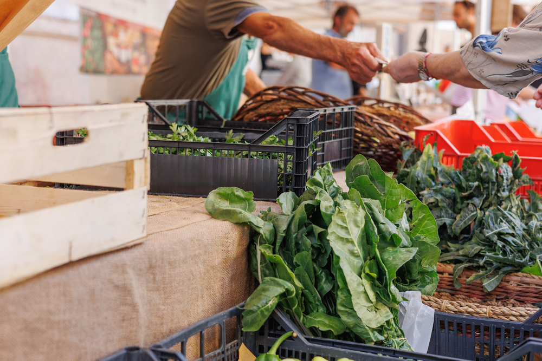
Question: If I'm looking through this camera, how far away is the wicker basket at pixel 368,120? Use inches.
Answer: 81.3 inches

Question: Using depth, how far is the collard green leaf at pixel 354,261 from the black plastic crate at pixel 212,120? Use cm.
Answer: 85.0 centimetres

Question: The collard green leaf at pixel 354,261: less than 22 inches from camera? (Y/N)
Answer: N

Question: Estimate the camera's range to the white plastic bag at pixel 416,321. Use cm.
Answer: 145.0 centimetres

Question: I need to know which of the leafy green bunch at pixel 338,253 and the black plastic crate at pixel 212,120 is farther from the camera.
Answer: the black plastic crate

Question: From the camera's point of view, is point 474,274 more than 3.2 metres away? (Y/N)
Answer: N

